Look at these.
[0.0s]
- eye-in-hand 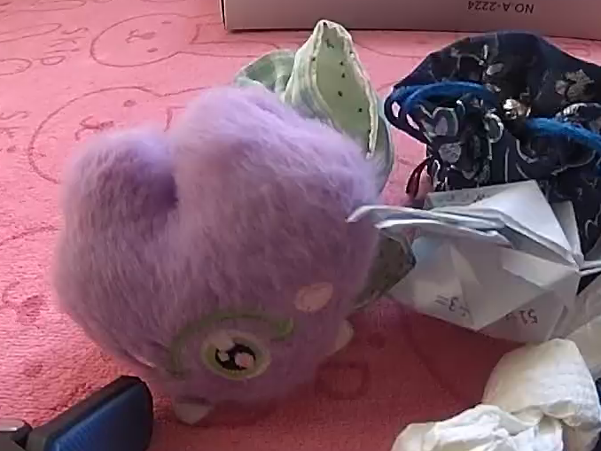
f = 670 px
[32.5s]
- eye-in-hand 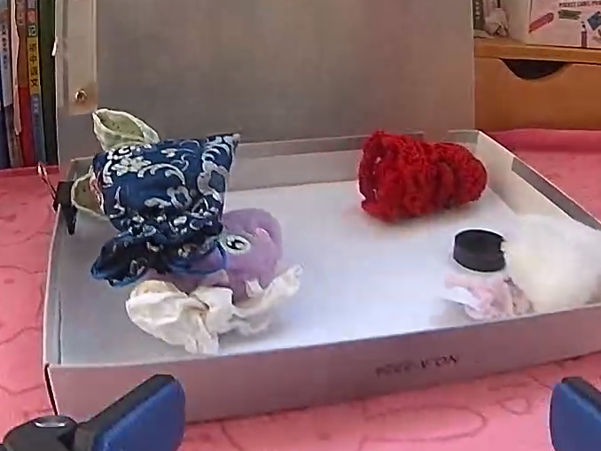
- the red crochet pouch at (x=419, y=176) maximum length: 86 millimetres
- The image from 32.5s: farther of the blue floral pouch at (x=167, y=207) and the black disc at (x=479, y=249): The black disc
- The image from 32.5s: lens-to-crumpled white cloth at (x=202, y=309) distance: 276 millimetres
